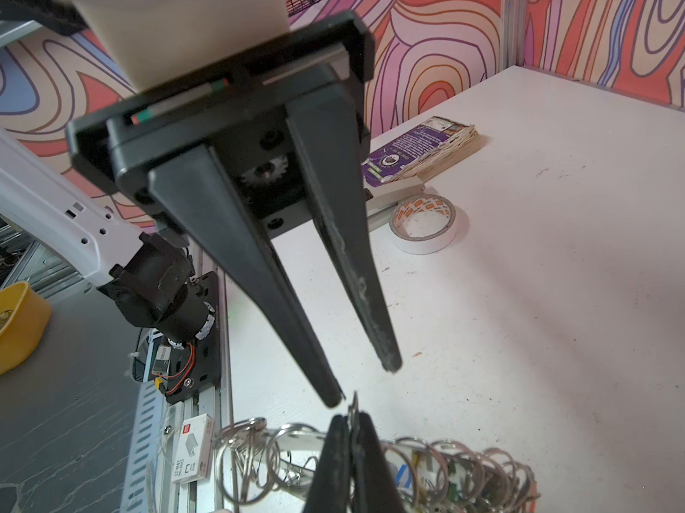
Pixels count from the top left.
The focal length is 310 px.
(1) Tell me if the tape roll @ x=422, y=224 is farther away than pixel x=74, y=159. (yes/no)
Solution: Yes.
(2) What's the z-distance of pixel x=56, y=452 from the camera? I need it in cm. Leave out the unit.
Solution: 40.0
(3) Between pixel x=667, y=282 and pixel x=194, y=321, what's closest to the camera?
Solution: pixel x=667, y=282
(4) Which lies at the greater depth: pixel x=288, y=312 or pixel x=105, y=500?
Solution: pixel x=105, y=500
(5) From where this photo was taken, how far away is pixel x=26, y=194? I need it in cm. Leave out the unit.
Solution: 29.2
